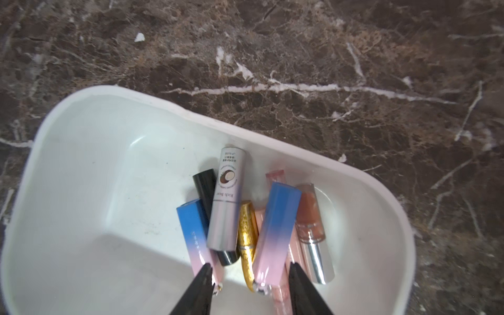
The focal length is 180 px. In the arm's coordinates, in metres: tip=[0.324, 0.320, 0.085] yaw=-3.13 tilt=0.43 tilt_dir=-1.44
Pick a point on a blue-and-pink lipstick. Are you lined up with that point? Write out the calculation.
Blue-and-pink lipstick: at (275, 229)
Where the gripper would land: (255, 216)
Error right in the picture: about 0.016 m
Error up in the picture: about 0.000 m
Picture right, in the arm's axes = (cos(yaw), sin(yaw)) = (cos(-3.13), sin(-3.13)) = (-1.000, -0.012)
Picture up, in the arm's axes = (-sin(yaw), cos(yaw)) = (0.012, -1.000)
Move = error right * picture right + error up * picture up = 0.016 * (-1.000, -0.012) + 0.000 * (0.012, -1.000) = (-0.016, 0.000) m
Target = tip + move = (0.324, 0.320) + (-0.016, 0.000) = (0.308, 0.320) m
Length of the move = sqrt((-0.016)^2 + 0.000^2) = 0.016 m
Lined up (within 0.02 m)? 0.016 < 0.02, so yes
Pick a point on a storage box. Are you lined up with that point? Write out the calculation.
Storage box: at (109, 91)
Where the gripper would land: (255, 216)
Error right in the picture: about -0.092 m
Error up in the picture: about 0.089 m
Picture right, in the arm's axes = (cos(yaw), sin(yaw)) = (cos(-3.13), sin(-3.13)) = (-1.000, -0.012)
Picture up, in the arm's axes = (-sin(yaw), cos(yaw)) = (0.012, -1.000)
Move = error right * picture right + error up * picture up = -0.092 * (-1.000, -0.012) + 0.089 * (0.012, -1.000) = (0.093, -0.088) m
Target = tip + move = (0.324, 0.320) + (0.093, -0.088) = (0.417, 0.232) m
Length of the move = sqrt(0.093^2 + (-0.088)^2) = 0.128 m
Lined up (within 0.02 m)? 0.128 >= 0.02, so no
